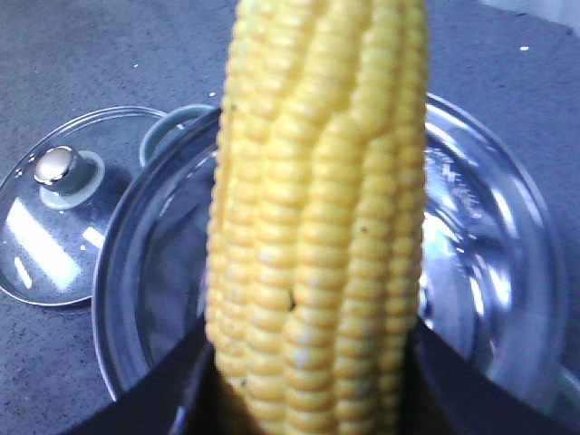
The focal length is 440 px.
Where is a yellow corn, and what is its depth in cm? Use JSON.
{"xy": [317, 227], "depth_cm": 7.9}
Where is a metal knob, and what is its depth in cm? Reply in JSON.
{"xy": [60, 169], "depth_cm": 42.9}
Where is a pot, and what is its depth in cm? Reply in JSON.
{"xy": [481, 236], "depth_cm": 22.8}
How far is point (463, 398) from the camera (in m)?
0.071
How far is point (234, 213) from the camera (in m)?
0.086
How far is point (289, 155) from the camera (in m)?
0.080
